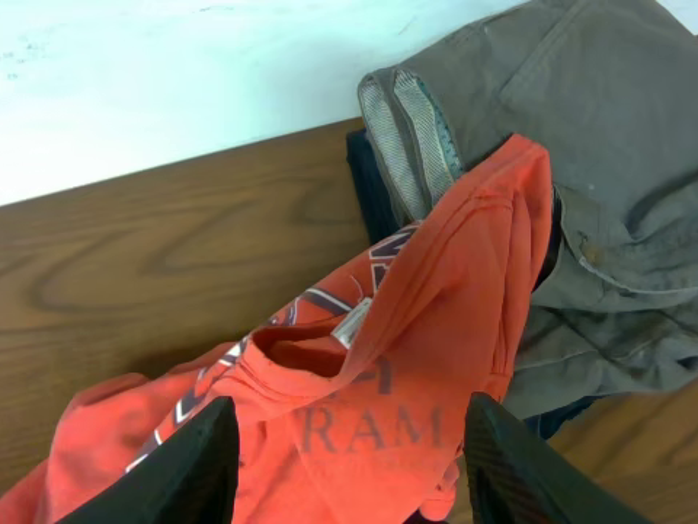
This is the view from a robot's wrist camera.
What left/right and up/down correction puts the grey garment at <586, 74> dead ahead of the jaws, in centimeters? Roughly is fine.
=> Right: 16 centimetres; up: 5 centimetres
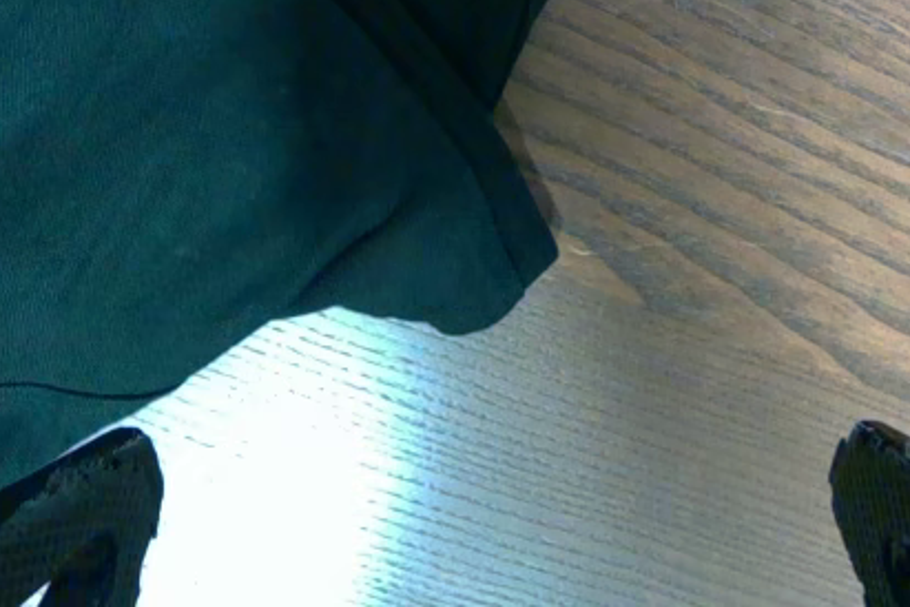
What left/right and up/down correction puts the T-shirt at <156, 18> dead ahead of the jaws, in centimeters? Roughly is fine.
=> Left: 9 centimetres; up: 4 centimetres
